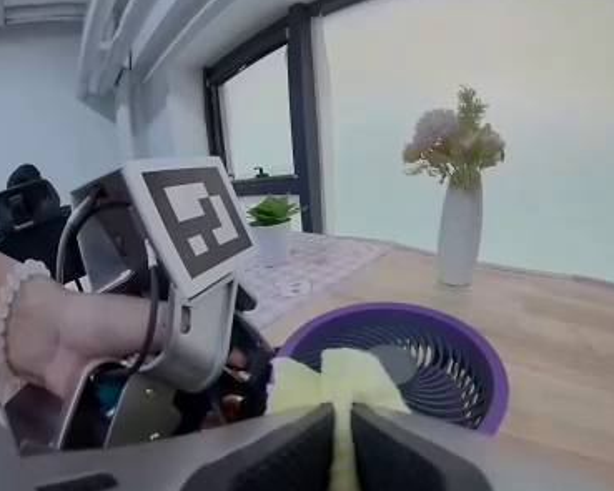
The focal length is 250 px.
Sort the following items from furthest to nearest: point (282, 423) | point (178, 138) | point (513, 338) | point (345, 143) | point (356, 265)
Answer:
point (178, 138)
point (345, 143)
point (356, 265)
point (513, 338)
point (282, 423)

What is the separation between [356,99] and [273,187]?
26.93 inches

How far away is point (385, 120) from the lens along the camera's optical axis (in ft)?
3.32

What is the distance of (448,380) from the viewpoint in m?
0.15

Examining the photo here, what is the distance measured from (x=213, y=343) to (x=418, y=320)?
0.516ft

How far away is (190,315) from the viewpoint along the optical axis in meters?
0.11

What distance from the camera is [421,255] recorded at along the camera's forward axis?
56.0cm

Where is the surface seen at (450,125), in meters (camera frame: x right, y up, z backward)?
(0.195, 0.176, -0.309)

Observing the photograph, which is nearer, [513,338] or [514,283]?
[513,338]

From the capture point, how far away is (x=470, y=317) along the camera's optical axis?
305mm

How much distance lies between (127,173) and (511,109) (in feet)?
3.41

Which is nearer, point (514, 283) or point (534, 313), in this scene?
point (534, 313)

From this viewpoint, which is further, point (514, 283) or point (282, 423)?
point (514, 283)

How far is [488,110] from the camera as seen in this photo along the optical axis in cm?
70.9

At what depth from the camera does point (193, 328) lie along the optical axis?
0.343 feet

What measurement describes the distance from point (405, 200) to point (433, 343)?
3.147 ft

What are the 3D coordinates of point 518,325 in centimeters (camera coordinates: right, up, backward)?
(29.3, -10.4, -26.3)

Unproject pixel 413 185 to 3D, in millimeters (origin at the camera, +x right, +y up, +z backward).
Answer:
(440, 262, -995)

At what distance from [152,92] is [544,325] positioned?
8.588ft

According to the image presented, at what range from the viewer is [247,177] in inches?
69.98

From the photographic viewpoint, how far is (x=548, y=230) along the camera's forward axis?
2.101ft

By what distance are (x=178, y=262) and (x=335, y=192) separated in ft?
4.06

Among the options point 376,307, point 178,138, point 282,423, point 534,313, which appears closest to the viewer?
point 282,423
